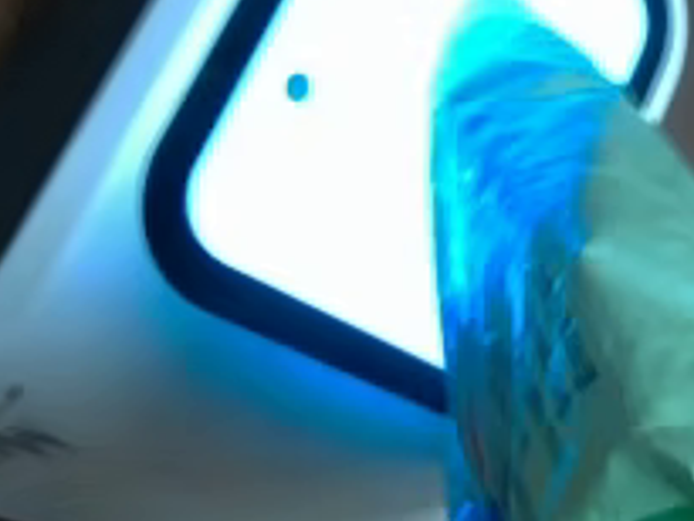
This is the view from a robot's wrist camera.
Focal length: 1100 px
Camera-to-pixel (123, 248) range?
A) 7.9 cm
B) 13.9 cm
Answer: B
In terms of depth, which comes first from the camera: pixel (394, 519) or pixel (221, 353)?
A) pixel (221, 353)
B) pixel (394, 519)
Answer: A
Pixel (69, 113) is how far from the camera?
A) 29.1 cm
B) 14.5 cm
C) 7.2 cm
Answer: B
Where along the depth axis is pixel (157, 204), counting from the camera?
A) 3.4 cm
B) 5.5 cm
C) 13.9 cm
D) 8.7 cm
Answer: C
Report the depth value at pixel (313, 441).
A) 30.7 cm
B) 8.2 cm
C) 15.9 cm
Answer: C
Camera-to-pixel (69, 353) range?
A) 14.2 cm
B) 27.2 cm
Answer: A
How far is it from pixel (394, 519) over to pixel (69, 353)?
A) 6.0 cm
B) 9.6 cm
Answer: A
